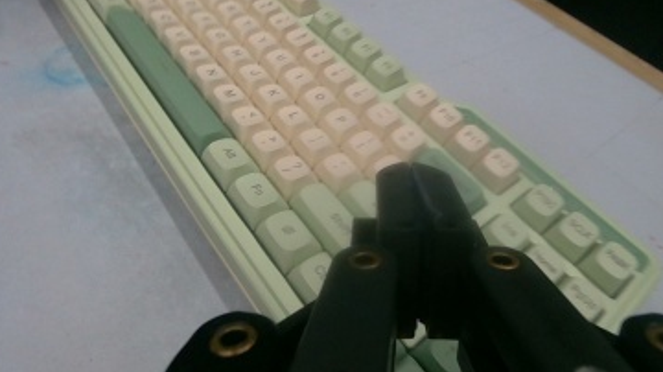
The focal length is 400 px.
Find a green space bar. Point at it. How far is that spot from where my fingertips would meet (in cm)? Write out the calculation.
Where the fingertips would meet: pixel (408, 209), depth ≈ 11.2 cm
Green space bar: pixel (192, 115), depth ≈ 18.6 cm
Ahead = object depth − fingertip depth = 18.6 − 11.2 = 7.4 cm
Right of the fingertips ≈ -9.5 cm
Down from the fingertips ≈ -3.9 cm
Total distance = √(ahead² + right² + down²) = √(7.4² + (-9.5)² + (-3.9)²) = 12.7 cm
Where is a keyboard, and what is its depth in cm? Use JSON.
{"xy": [275, 107], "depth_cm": 20.0}
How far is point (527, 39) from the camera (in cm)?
37.4
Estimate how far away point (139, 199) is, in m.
0.183
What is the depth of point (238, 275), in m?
0.158
